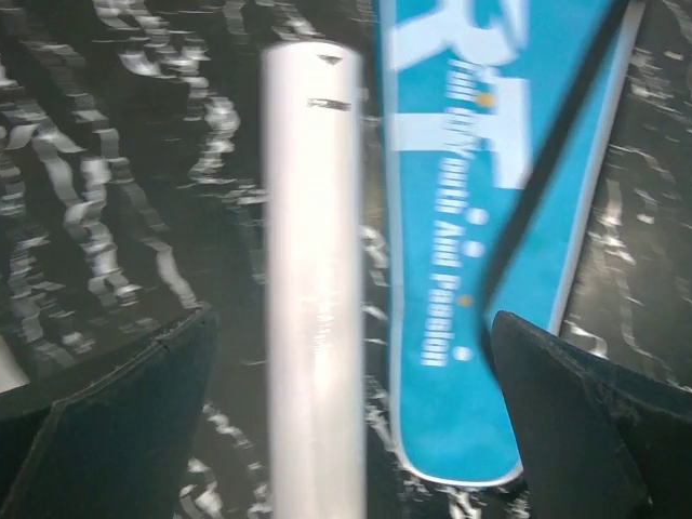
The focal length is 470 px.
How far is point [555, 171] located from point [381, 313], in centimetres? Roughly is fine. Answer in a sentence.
The straight-line distance between point [555, 171] and point [381, 313] is 17 centimetres.
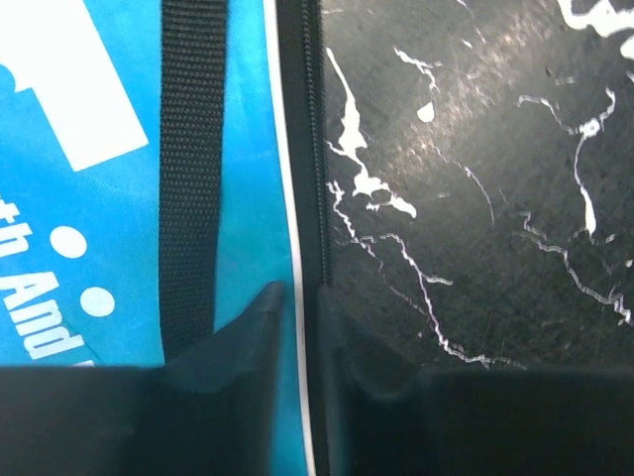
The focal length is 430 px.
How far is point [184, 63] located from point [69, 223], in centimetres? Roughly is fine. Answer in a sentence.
The straight-line distance between point [184, 63] and point [69, 223] is 7 centimetres.
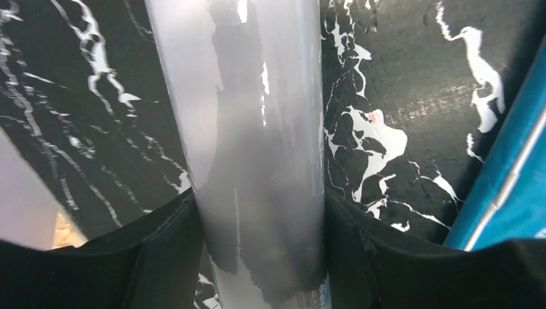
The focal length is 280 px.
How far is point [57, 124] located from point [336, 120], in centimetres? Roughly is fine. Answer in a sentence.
The straight-line distance between point [57, 124] and point [336, 120] is 18 centimetres.
